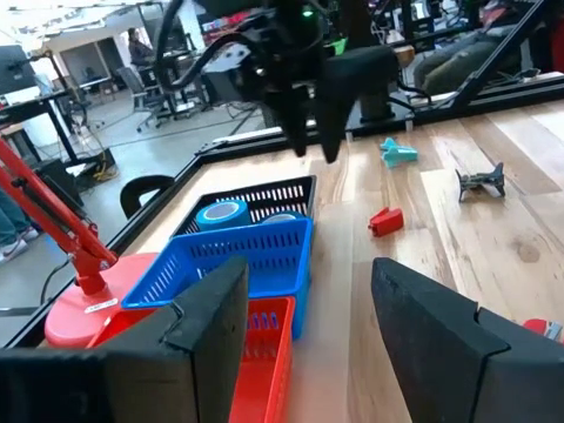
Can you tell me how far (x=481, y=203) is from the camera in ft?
1.41

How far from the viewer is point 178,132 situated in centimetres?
523.6

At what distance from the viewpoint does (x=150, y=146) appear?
4.98m

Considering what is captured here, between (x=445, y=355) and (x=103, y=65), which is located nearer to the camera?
(x=445, y=355)

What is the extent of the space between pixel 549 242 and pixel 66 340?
0.46 m

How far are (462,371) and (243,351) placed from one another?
0.26 meters

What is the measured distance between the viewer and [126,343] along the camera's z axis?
0.196ft

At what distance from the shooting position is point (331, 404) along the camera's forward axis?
263mm

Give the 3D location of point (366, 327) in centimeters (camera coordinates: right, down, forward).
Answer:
(7.0, 9.7, 31.7)

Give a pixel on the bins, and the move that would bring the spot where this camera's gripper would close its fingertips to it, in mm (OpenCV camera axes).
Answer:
(279, 275), offset (-12, 47, 289)

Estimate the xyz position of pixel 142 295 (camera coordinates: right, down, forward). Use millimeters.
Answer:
(-123, 74, 334)

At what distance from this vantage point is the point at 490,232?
14.94 inches

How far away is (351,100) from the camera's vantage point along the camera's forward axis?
0.30 meters

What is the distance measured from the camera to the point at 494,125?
629 mm

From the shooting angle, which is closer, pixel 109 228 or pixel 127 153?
pixel 109 228

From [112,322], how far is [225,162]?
0.55 meters

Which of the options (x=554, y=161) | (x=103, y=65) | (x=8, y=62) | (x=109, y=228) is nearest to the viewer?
(x=554, y=161)

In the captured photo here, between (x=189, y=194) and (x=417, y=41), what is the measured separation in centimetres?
159.1
